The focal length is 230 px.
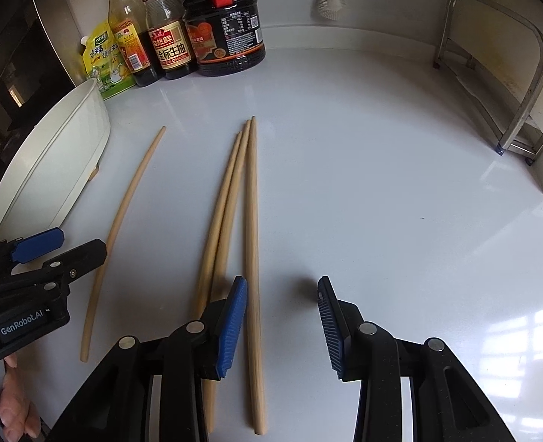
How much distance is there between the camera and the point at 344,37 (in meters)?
0.27

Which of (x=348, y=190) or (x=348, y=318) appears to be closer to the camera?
(x=348, y=318)

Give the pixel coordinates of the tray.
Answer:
(56, 162)

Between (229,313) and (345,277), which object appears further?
(345,277)

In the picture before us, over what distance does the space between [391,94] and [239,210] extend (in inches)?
8.40

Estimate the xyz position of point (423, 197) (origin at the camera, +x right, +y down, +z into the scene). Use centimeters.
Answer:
(11.1, -1.9, 14.2)

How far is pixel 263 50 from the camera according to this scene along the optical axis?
0.873ft

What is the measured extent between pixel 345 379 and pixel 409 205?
4.92 inches

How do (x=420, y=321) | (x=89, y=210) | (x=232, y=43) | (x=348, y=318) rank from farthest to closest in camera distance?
1. (x=232, y=43)
2. (x=89, y=210)
3. (x=420, y=321)
4. (x=348, y=318)

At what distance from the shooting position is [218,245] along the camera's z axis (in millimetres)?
141

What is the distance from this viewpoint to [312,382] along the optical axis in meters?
0.10

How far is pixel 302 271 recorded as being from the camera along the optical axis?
0.13 meters

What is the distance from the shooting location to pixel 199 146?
0.20m

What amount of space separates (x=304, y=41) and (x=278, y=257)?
13.64 inches

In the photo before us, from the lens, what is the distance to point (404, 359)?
0.199 ft

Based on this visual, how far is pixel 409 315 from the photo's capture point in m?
0.11

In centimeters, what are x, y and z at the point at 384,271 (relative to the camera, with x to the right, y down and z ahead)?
(6.7, 2.9, 12.3)

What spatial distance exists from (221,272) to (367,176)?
121 millimetres
